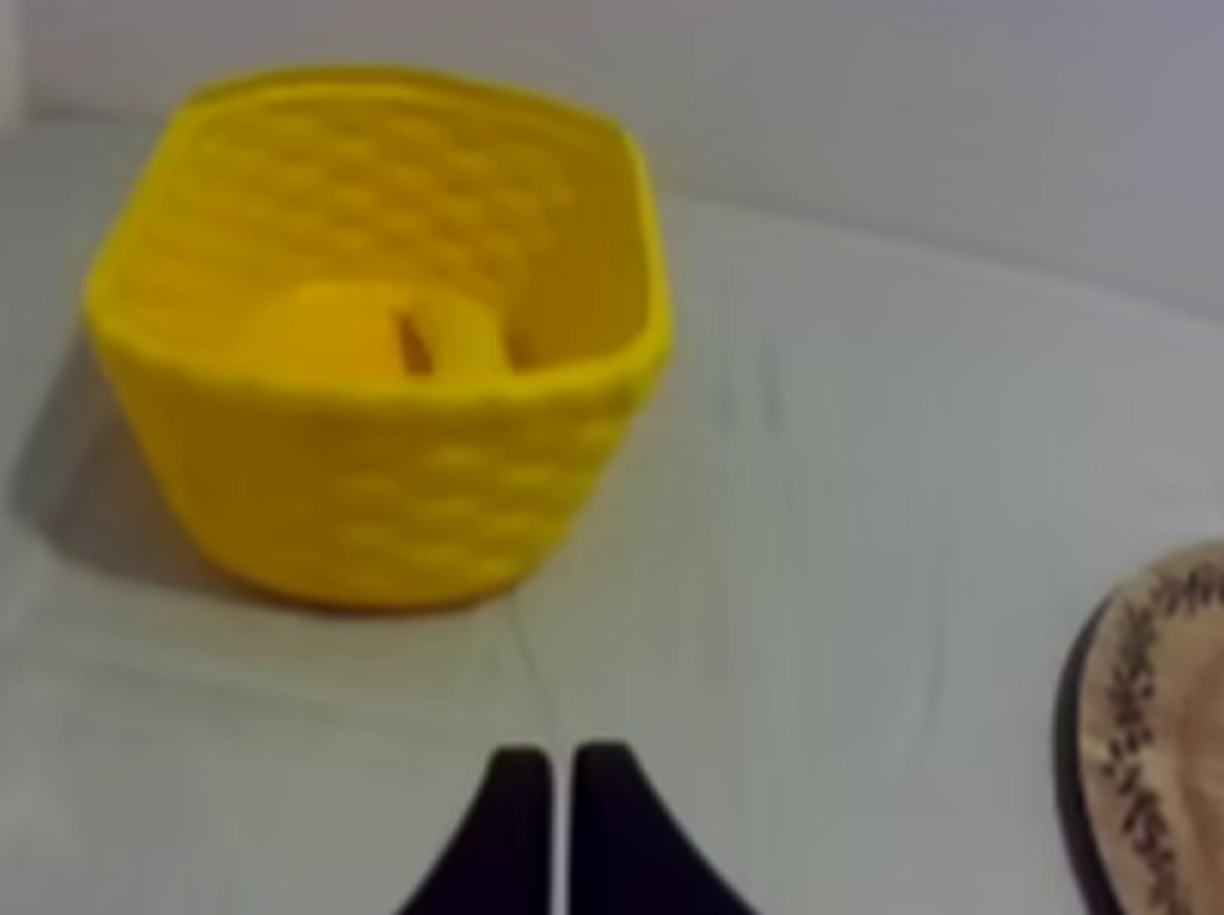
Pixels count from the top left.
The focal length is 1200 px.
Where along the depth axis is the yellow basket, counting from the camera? approximately 36.5 cm
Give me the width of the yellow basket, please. approximately 18.3 cm
